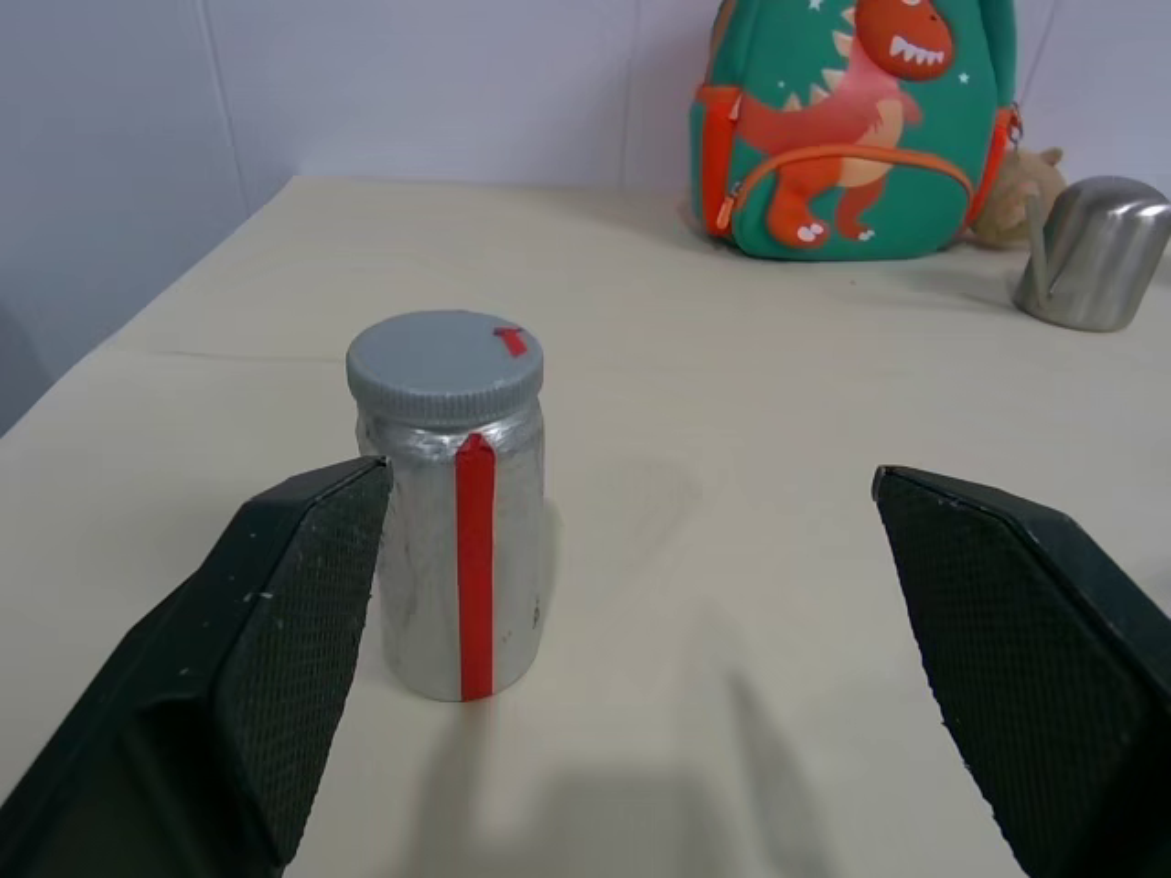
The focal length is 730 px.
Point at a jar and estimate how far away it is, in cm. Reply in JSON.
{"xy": [454, 533], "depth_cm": 18.7}
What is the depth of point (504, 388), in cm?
17.7
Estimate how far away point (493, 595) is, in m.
0.203
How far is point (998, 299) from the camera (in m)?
0.547
